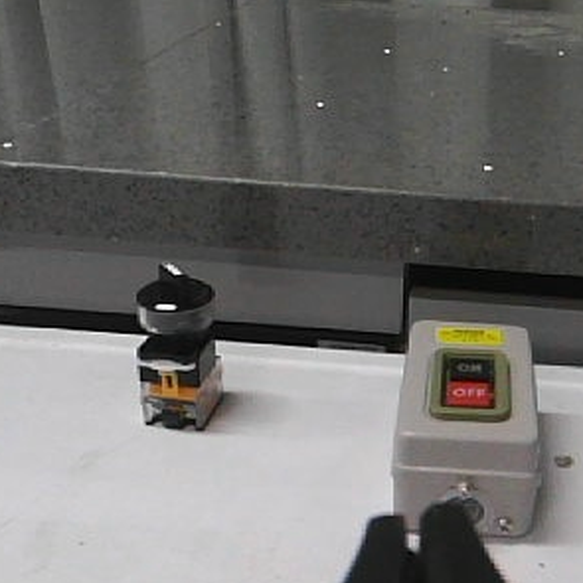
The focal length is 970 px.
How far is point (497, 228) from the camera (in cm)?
49.4
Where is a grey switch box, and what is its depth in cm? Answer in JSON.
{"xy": [465, 439], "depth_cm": 37.7}
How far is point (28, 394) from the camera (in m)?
0.483
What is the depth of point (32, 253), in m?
0.543
